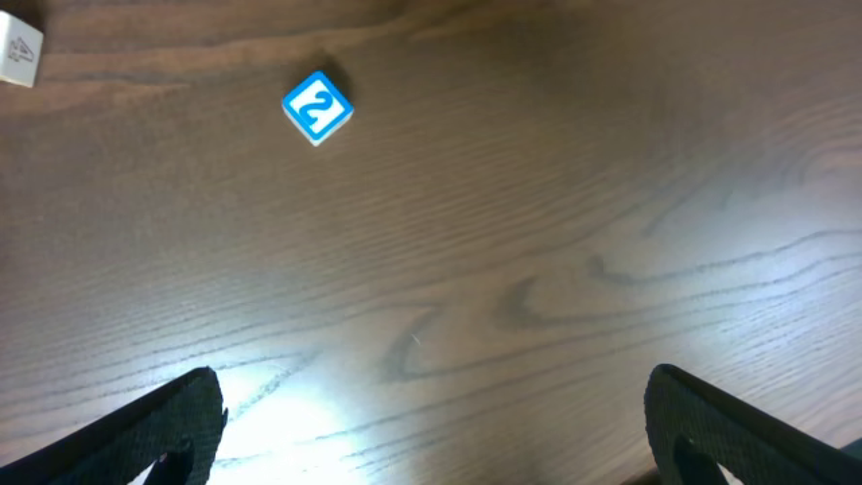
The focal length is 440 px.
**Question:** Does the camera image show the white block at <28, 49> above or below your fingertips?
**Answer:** In the camera image, the white block at <28, 49> is above the fingertips.

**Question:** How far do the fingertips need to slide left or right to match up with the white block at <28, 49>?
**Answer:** I'd say 212 mm left.

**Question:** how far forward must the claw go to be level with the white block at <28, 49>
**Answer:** 178 mm ahead.

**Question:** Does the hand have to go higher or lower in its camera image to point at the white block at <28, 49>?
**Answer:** Direction: up.

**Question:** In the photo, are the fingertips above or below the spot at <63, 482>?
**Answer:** In the photo, the fingertips are above the spot at <63, 482>.

